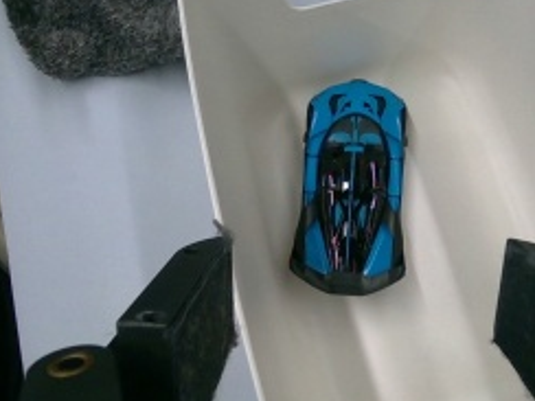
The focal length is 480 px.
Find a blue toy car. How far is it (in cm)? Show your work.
Position in the image: (351, 187)
Edge pixels: (302, 187), (401, 189)
Apparent size = sqrt((401 - 302)^2 + (189 - 187)^2) = 99 px
Real size ≈ 6.2 cm
Distance from the camera = focal length * real size / apparent size = 480 * 6.2 / 99 = 30.1 cm
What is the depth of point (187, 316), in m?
0.074
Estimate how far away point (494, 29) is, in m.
0.301
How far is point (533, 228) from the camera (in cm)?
31.1
